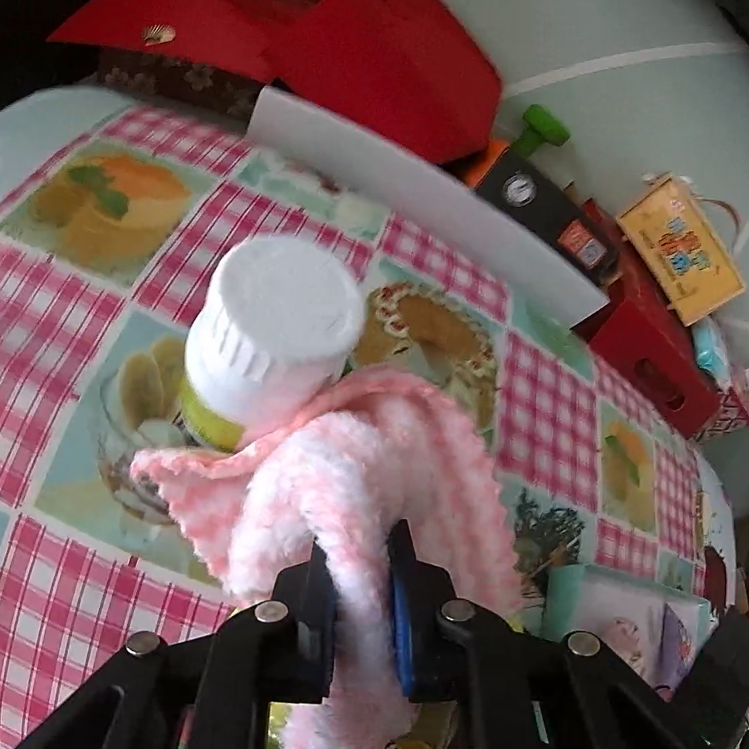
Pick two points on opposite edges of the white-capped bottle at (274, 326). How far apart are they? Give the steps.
True size ≈ 6.8 cm
Edges: (225, 419), (318, 245)
Size in the image = √((318 - 225)² + (419 - 245)²) = 197 px
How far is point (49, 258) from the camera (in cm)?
17.5
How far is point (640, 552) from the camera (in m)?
0.31
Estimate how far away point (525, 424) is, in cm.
29.0
